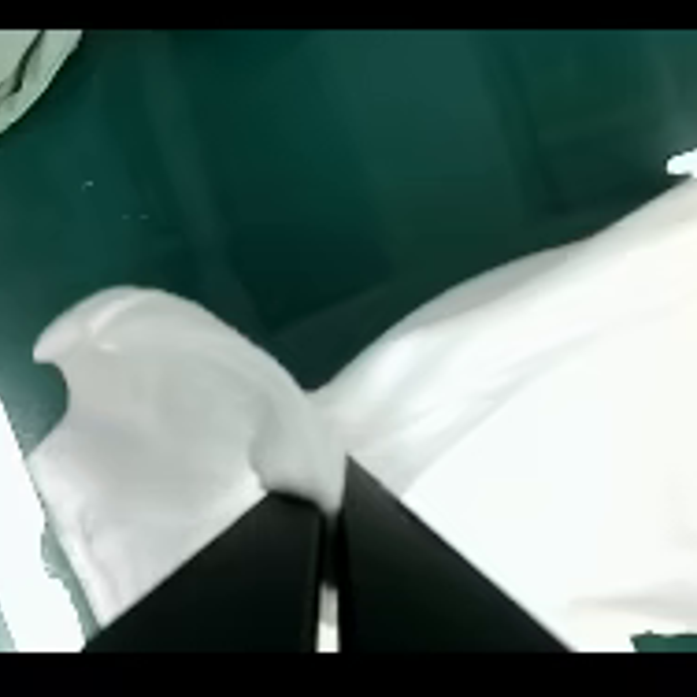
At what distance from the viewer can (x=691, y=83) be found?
1.638 feet

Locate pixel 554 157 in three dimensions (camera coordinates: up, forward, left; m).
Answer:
(0.101, 0.475, -0.109)

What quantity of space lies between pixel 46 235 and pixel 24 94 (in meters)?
0.066

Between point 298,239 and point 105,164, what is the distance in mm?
99

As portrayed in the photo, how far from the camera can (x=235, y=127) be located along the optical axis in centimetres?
44.3

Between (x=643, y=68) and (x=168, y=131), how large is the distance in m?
0.262

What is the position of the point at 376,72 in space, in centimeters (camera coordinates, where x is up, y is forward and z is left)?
(14.3, 46.3, -1.4)

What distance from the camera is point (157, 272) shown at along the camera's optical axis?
42.5 centimetres

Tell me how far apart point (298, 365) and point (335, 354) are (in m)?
0.019

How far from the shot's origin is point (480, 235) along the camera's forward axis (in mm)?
460

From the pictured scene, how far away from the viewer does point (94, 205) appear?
424 mm

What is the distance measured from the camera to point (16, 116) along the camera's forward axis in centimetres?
38.4

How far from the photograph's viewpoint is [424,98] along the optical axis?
46.4 centimetres

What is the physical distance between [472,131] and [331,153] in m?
0.077

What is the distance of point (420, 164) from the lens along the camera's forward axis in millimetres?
459

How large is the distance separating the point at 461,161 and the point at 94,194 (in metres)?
0.186

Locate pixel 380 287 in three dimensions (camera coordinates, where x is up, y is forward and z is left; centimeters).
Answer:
(3.1, 44.6, -1.6)

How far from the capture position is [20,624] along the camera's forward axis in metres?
0.412
